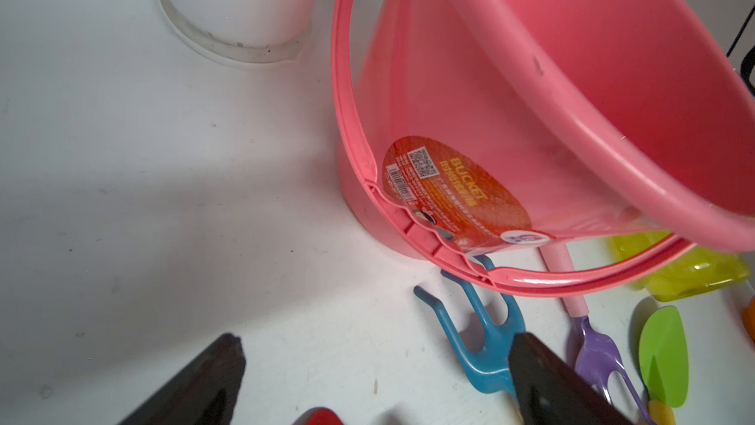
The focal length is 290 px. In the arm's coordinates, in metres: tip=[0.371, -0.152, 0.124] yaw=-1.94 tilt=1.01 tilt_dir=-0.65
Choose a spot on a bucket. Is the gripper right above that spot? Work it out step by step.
Bucket: at (461, 86)
Where the gripper would land: (308, 342)
Offset right in the picture ≈ 0.011 m
Offset up in the picture ≈ 0.073 m
Picture right, in the arm's axes = (cos(yaw), sin(yaw)) = (cos(-1.94), sin(-1.94)) = (-0.361, -0.933)
Picture up, in the arm's axes = (-sin(yaw), cos(yaw)) = (0.933, -0.361)
Move = offset right × picture right + offset up × picture up = 0.011 × (-0.361, -0.933) + 0.073 × (0.933, -0.361) = (0.064, -0.037) m
Target = tip + move = (0.371, -0.152) + (0.064, -0.037) = (0.435, -0.189) m
Distance to move = √(0.064² + (-0.037)²) = 0.074 m
Lined up (within 0.02 m)? 0.074 ≥ 0.02, so no
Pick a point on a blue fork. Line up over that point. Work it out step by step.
Blue fork: at (493, 359)
Where the gripper would land: (308, 342)
Offset right in the picture ≈ 0.132 m
Offset up in the picture ≈ -0.010 m
Picture right, in the arm's axes = (cos(yaw), sin(yaw)) = (cos(-1.94), sin(-1.94)) = (-0.361, -0.933)
Picture up, in the arm's axes = (-sin(yaw), cos(yaw)) = (0.933, -0.361)
Move = offset right × picture right + offset up × picture up = 0.132 × (-0.361, -0.933) + (-0.010) × (0.933, -0.361) = (-0.057, -0.120) m
Target = tip + move = (0.371, -0.152) + (-0.057, -0.120) = (0.314, -0.272) m
Distance to move = √((-0.057)² + (-0.120)²) = 0.133 m
Lined up before moving (within 0.02 m)? 0.133 ≥ 0.02, so no
